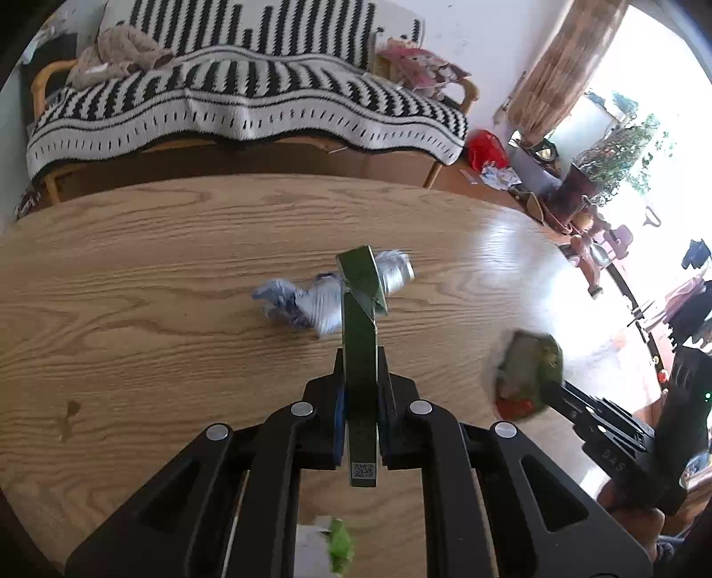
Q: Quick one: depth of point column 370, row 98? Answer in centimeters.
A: 71.8 cm.
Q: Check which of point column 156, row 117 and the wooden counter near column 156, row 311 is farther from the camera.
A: Point column 156, row 117 sits farther back.
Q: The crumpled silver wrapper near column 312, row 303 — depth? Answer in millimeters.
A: Depth: 199 mm.
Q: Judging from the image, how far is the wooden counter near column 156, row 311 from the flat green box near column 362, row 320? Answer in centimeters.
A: It's about 19.9 cm.
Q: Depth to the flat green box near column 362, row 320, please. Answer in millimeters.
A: I'd estimate 91 mm.
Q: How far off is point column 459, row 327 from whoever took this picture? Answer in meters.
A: That's 0.285 m.
